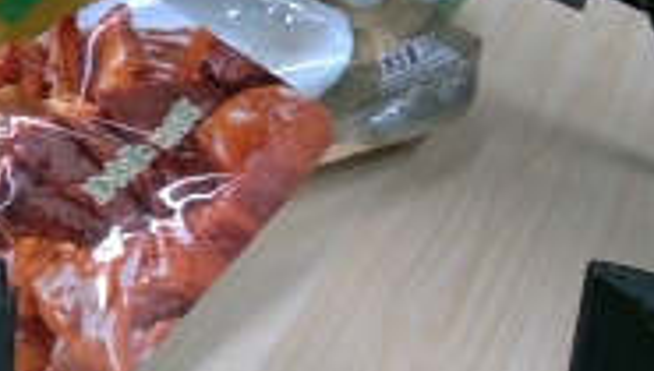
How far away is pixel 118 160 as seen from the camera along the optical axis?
0.188m

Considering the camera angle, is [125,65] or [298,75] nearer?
[125,65]

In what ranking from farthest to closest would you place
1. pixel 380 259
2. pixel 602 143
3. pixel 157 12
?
1. pixel 602 143
2. pixel 380 259
3. pixel 157 12

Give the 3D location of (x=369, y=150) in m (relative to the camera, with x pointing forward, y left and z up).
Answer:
(0.278, -0.014, 0.012)

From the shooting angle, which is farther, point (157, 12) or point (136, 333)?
point (157, 12)

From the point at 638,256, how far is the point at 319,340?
13.5 centimetres

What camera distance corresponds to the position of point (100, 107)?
0.637 feet

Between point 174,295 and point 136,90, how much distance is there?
0.058m

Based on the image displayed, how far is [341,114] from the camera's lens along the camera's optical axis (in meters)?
0.239

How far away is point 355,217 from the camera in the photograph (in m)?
0.249

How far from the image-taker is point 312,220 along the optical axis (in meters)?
0.241

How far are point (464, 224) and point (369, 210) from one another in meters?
0.034

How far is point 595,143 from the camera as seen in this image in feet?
1.089

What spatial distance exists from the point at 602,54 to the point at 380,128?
0.619 feet

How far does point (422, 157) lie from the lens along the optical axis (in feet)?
0.933

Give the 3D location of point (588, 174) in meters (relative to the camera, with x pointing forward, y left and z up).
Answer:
(0.312, -0.099, 0.003)

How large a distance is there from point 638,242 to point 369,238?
0.108 meters

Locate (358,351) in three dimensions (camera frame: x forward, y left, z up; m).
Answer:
(0.208, -0.008, -0.045)

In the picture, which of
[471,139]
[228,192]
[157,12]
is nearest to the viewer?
[228,192]

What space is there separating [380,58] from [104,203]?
0.107 meters

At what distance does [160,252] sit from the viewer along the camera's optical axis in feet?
0.588

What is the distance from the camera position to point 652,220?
0.993 feet

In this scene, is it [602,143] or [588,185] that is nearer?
[588,185]
